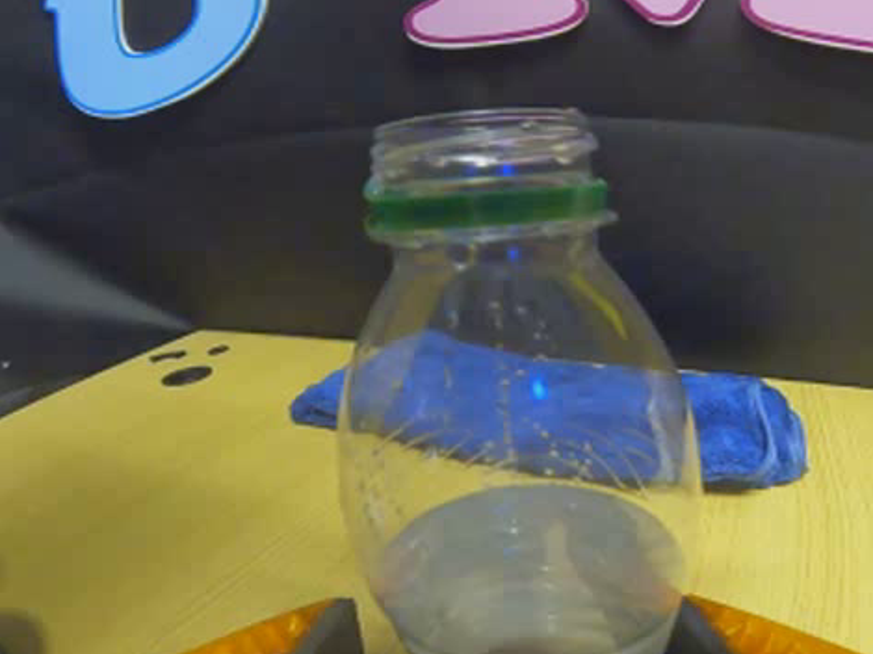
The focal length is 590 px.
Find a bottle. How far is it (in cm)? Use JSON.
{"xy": [515, 418], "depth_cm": 8.4}
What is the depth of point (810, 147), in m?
0.324
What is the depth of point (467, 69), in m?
0.355
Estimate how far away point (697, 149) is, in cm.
35.2
